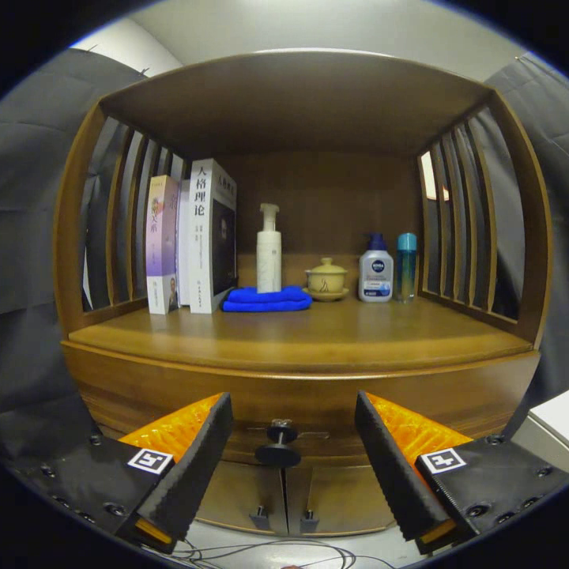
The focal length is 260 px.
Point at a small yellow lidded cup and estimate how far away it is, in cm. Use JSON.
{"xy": [327, 280], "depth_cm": 44.3}
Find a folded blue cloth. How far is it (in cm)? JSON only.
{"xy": [266, 299], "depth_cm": 37.9}
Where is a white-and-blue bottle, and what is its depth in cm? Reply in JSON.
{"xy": [376, 270], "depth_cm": 44.2}
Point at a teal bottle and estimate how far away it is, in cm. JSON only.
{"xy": [407, 265], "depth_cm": 44.3}
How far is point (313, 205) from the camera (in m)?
0.518
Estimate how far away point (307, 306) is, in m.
0.387
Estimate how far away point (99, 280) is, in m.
0.301
